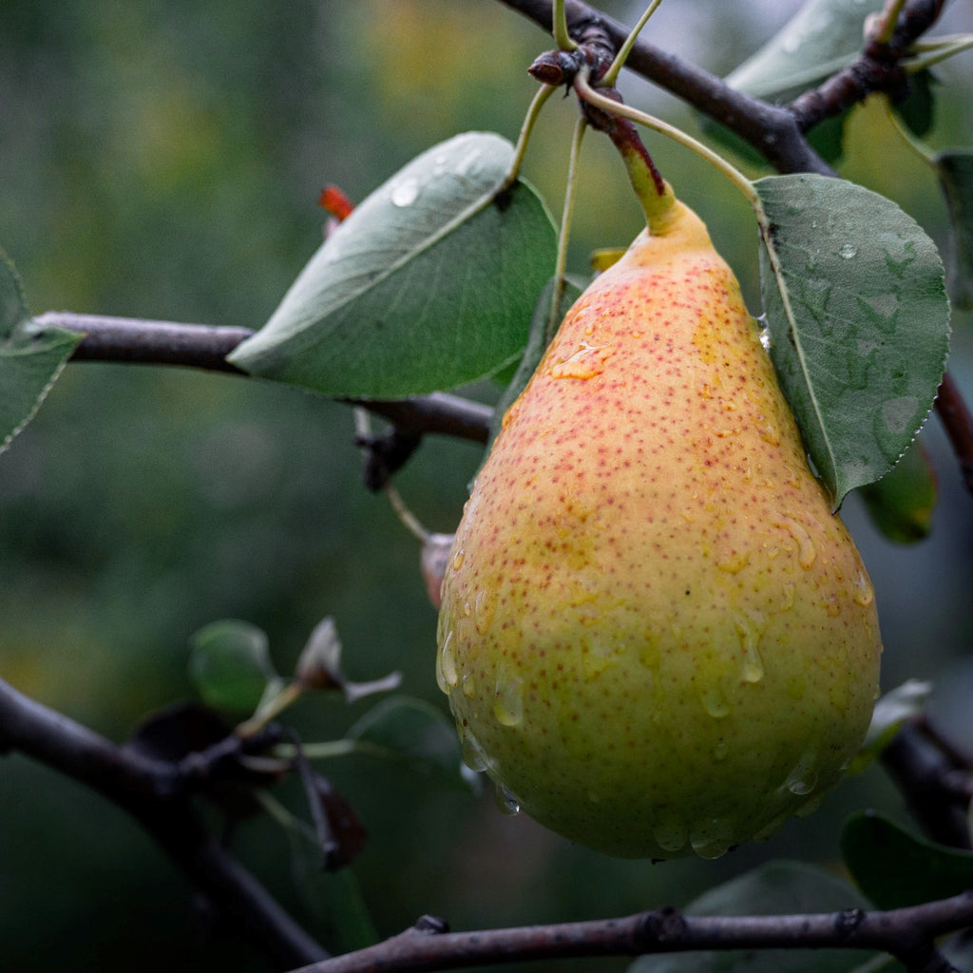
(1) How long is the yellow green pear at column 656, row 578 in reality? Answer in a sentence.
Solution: It measures roughly 3.9in.
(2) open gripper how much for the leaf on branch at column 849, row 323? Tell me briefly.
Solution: Somewhere near 1.1in.
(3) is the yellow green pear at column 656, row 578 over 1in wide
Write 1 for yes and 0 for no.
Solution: 1
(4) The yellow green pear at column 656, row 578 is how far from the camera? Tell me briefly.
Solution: Estimated at 8.9in.
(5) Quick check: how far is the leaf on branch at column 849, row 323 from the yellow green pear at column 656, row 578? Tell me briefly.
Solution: Best guess: 2.1in.
